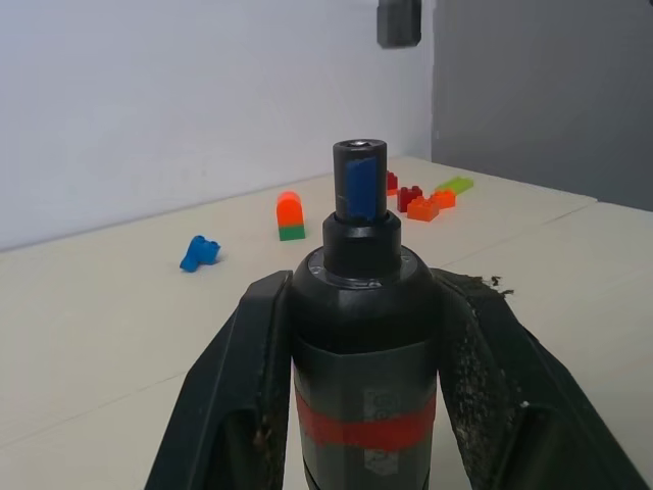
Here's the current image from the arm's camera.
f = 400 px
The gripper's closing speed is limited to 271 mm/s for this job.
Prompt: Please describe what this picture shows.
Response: A black gripper holds an upright, dark cylindrical object with a narrower top above a pale tabletop, on which several colourful toy blocks are scattered.

Prompt: Quick one: depth of the electric screwdriver at pixel (364, 307)? Roughly is fine.
Response: 8 cm

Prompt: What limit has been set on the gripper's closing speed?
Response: 271 mm/s.

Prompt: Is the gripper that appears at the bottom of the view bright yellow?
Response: No, the gripper is black.

Prompt: What is the distance between the camera and point (432, 347)? Roughly is fine.
Response: 8 cm

